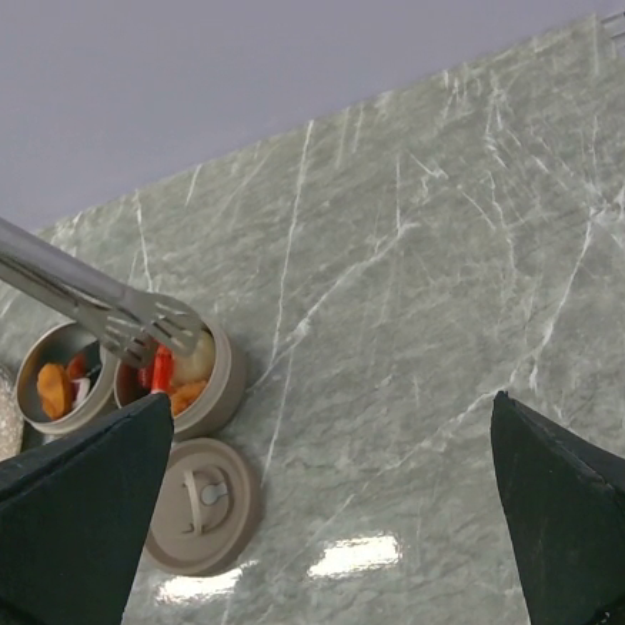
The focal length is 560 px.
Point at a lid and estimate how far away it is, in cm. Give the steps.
Pixel: (209, 505)
Opposite edges: (189, 576), (226, 446)
Apparent size = sqrt((226 - 189)^2 + (576 - 446)^2) = 135 px
Physical size: about 11.0 cm
Distance from the camera = focal length * physical size / apparent size = 560 * 11.0 / 135 = 45.6 cm
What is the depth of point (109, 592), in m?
0.11
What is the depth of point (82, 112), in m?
0.62
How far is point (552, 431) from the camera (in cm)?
11.4
